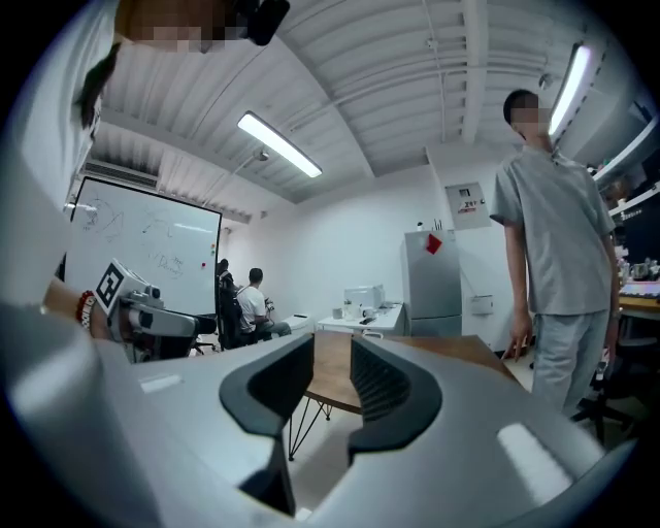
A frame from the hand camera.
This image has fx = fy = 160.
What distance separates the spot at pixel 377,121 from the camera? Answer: around 1.518 metres
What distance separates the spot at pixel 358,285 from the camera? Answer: around 2.304 metres
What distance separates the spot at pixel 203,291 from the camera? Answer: around 1.053 metres
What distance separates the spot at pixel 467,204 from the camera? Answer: around 1.499 metres
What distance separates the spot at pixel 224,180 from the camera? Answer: around 2.379 metres
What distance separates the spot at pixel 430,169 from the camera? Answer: around 1.929 metres
